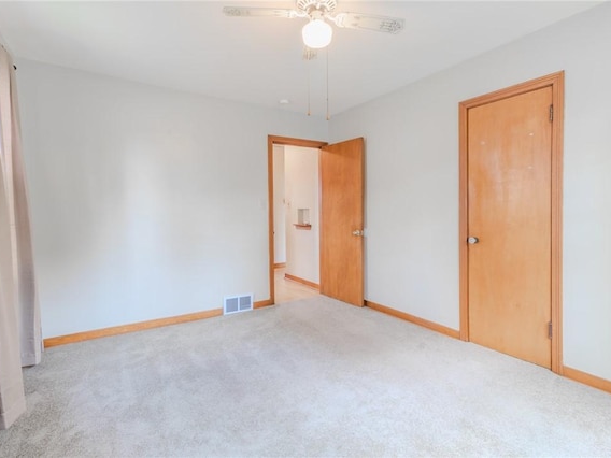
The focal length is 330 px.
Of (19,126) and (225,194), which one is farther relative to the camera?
(225,194)

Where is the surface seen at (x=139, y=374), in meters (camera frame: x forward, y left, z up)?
(2.50, 1.25, -1.10)

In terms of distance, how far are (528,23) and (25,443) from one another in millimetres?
4086

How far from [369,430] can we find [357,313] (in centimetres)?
213

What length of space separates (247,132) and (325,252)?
1951 millimetres

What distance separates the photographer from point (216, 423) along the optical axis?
1.91 m

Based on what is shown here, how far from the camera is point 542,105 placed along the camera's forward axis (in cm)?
244

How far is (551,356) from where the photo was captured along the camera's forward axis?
245 cm

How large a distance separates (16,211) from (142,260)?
115 cm

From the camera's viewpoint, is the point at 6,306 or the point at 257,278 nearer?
the point at 6,306

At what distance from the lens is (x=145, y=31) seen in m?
2.43

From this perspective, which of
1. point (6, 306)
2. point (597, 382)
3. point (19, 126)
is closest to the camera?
point (6, 306)

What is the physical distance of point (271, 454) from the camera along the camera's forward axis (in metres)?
1.66

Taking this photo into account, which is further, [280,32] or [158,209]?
[158,209]

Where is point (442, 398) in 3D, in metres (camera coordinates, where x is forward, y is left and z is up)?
(2.13, -0.89, -1.10)

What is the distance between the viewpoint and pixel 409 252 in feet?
11.7

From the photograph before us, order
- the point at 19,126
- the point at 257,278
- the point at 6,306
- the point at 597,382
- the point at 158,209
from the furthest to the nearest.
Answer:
1. the point at 257,278
2. the point at 158,209
3. the point at 19,126
4. the point at 597,382
5. the point at 6,306

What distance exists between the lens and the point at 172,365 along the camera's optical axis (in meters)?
2.65

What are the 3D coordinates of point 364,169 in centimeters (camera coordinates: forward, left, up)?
(412, -74, 75)

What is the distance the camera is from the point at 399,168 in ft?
11.9

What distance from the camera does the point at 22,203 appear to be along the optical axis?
8.36 feet

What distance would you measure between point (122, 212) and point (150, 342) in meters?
1.31

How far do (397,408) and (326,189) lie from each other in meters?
3.13
